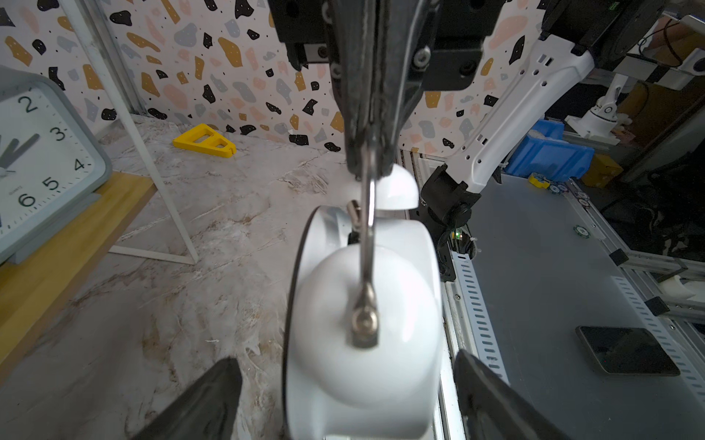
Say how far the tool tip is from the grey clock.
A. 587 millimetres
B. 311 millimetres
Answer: B. 311 millimetres
